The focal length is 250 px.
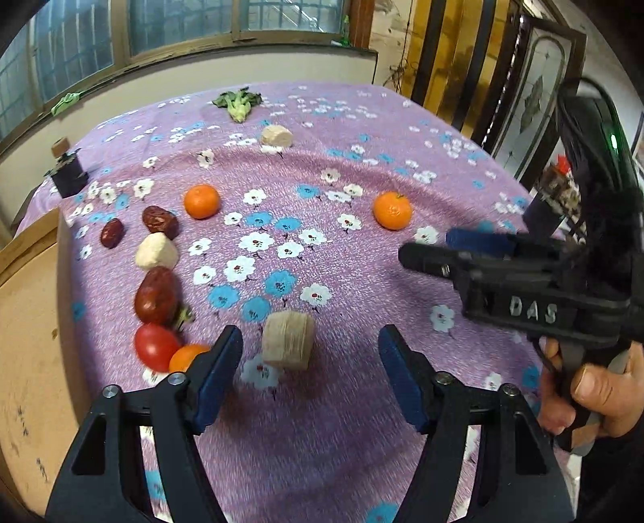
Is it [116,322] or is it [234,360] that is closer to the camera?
[234,360]

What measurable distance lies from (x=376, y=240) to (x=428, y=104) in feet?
4.645

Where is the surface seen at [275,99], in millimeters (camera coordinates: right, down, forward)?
(-73, -356, 447)

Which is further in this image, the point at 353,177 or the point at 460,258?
the point at 353,177

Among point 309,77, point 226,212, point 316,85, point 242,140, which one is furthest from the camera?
point 309,77

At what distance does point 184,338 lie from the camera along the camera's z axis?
14.3cm

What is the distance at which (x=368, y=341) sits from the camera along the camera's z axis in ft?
0.502

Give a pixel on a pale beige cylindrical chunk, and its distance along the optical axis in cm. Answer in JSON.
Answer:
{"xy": [287, 340], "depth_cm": 12.8}

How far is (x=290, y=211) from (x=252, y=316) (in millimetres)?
108

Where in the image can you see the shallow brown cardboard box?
(31, 322)

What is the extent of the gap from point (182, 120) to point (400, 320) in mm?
491

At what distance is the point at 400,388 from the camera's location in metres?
0.082

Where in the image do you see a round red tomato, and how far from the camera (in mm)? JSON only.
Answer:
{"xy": [155, 352], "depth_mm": 113}

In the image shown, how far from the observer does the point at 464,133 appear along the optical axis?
1.219 meters

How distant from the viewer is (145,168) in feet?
0.812

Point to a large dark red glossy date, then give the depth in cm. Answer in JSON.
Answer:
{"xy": [155, 295], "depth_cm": 13.5}

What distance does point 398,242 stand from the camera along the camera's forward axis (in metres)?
0.210

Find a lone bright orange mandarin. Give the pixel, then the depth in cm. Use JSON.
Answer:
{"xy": [392, 211], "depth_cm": 20.4}

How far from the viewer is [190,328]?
148 millimetres

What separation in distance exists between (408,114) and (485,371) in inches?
21.02

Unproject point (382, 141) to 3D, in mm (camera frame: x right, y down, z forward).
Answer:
(113, -190, 339)

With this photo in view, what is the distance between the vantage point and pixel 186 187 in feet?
0.750

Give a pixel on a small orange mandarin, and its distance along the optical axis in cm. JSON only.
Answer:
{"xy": [186, 356], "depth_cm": 11.1}
